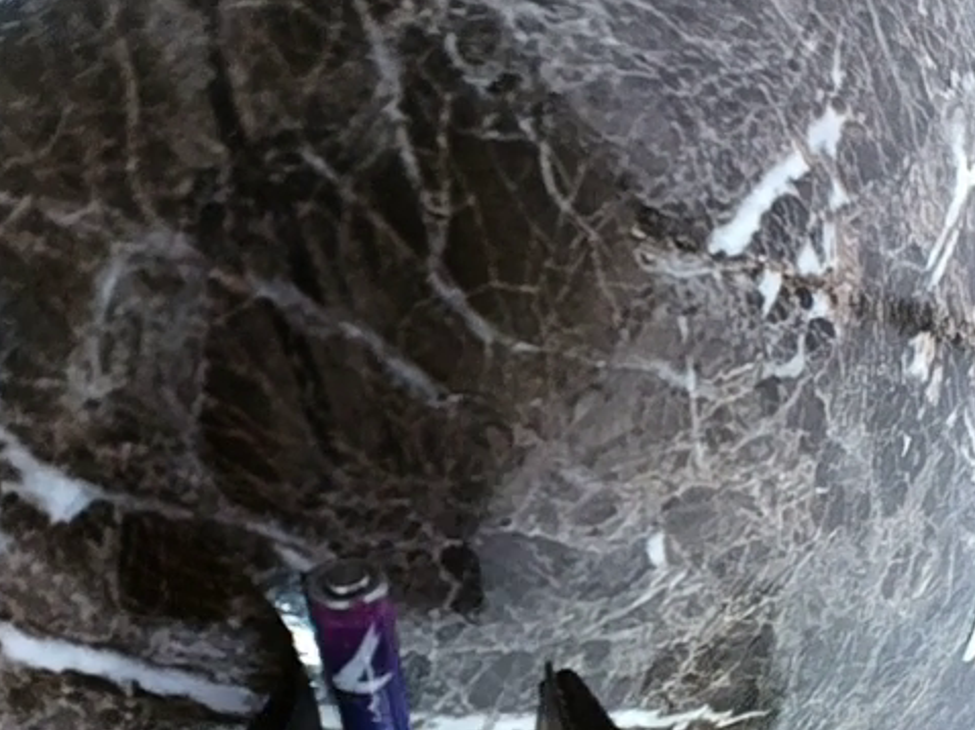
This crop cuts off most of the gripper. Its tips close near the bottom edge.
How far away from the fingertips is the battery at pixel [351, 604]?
2.7 centimeters
